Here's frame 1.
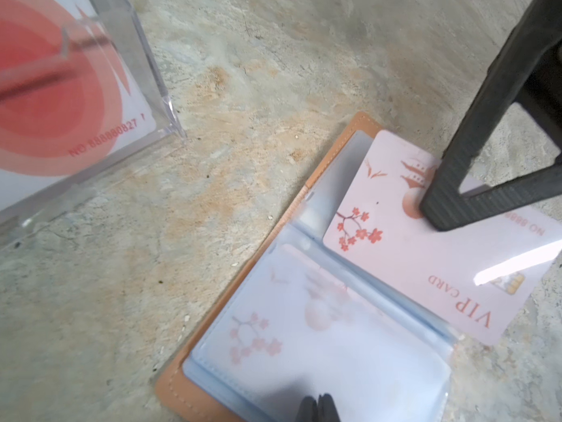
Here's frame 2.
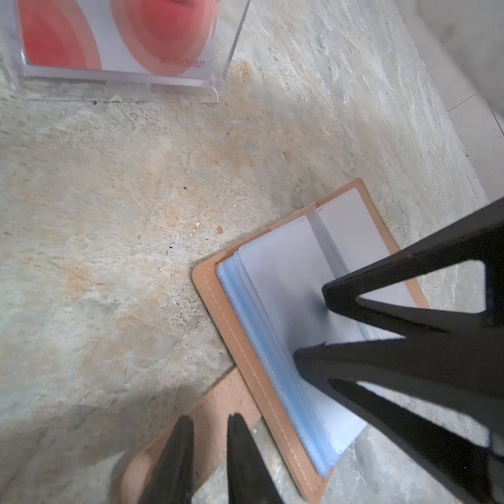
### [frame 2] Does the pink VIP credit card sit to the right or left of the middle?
left

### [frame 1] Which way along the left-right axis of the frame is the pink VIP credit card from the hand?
right

